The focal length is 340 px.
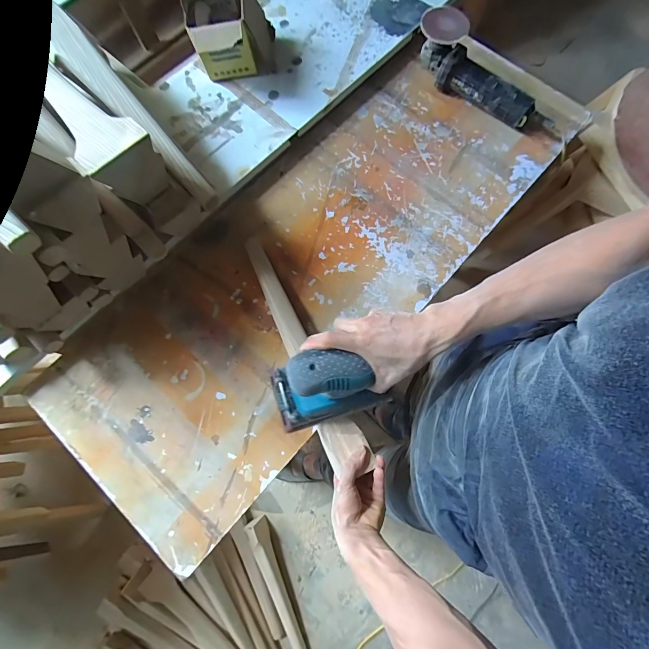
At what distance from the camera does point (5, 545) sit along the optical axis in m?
1.015

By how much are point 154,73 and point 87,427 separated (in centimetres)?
103.9

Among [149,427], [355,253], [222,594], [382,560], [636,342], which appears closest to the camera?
[636,342]

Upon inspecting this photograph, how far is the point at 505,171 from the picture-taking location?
729mm

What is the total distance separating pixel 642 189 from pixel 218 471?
110.1cm

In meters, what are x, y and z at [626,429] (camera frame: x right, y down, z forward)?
(0.159, 0.055, 0.178)

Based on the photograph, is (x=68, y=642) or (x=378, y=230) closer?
(x=378, y=230)

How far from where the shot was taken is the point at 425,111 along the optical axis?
77.1 centimetres

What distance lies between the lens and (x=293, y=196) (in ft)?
2.328

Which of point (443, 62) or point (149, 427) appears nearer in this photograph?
point (149, 427)

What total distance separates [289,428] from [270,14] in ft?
3.010

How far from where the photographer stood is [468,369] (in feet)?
1.541

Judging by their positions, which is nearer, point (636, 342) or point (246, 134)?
point (636, 342)

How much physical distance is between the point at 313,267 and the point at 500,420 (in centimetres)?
44.9

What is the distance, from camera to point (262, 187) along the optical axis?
71.1 centimetres

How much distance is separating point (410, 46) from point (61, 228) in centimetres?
83.2

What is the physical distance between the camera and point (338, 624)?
1.157 m

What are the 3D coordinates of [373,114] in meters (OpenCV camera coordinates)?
(0.111, -0.472, 0.763)

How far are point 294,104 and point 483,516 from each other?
796 mm

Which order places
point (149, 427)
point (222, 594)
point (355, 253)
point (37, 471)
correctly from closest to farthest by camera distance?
1. point (149, 427)
2. point (355, 253)
3. point (222, 594)
4. point (37, 471)

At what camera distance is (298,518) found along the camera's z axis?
1235mm

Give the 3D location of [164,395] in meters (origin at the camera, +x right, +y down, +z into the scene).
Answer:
(-0.285, 0.127, 0.606)

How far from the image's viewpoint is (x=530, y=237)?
1094 mm
